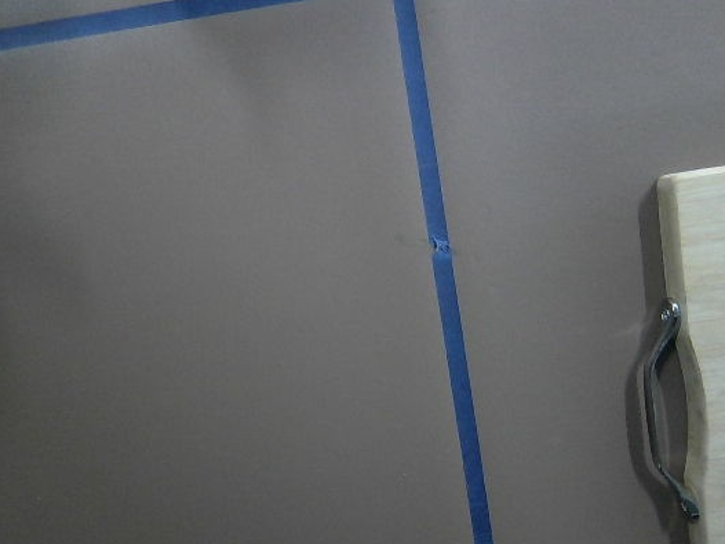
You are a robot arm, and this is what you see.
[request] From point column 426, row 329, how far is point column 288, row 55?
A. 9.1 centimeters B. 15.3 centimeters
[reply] B. 15.3 centimeters
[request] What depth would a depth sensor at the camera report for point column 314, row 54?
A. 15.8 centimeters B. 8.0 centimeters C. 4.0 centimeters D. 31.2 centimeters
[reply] D. 31.2 centimeters
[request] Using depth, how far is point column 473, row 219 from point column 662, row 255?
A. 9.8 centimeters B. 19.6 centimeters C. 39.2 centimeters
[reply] A. 9.8 centimeters
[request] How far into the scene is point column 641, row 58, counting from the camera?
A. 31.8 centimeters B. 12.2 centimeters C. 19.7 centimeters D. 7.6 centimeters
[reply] A. 31.8 centimeters
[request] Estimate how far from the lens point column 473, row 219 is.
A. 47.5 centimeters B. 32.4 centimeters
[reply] B. 32.4 centimeters
